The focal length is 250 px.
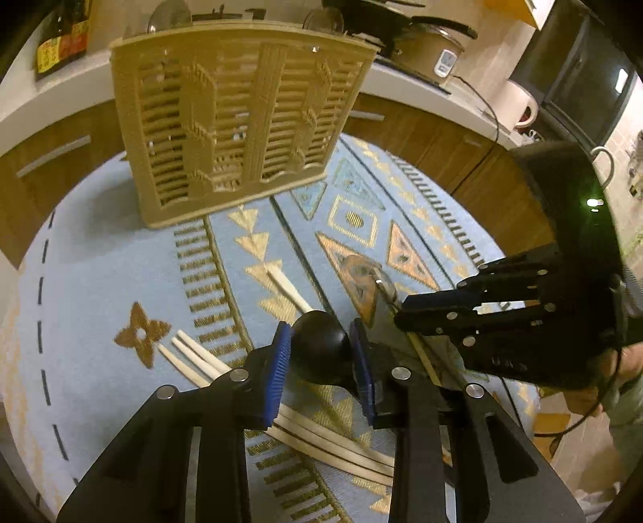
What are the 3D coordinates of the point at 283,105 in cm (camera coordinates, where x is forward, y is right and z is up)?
(13.9, -2.5, 10.8)

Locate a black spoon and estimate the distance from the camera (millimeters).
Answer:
(319, 348), 111 millimeters

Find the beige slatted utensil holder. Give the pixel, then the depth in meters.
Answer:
(237,120), 0.130 meters

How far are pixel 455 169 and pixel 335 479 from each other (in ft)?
2.84

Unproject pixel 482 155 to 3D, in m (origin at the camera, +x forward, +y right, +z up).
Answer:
(0.668, 0.569, 0.393)

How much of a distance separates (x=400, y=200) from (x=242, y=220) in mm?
175

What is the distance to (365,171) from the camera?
27.5 cm

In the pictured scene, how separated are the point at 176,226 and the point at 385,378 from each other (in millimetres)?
178

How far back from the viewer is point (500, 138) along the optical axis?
617mm

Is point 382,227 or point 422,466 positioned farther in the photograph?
point 382,227

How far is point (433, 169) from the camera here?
649 mm

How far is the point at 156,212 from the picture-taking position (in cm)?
15.2

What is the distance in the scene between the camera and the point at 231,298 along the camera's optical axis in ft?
0.51

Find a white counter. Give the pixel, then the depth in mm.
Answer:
(422, 86), 346 mm

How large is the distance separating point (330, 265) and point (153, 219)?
145 millimetres

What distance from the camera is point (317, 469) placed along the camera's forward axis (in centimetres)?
11.2

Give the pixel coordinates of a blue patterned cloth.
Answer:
(100, 281)

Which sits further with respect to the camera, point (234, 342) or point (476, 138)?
point (476, 138)

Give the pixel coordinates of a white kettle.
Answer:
(522, 107)

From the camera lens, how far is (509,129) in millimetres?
718

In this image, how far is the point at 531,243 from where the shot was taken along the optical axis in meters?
0.71

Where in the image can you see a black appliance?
[579,68]

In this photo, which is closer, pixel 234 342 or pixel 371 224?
pixel 234 342
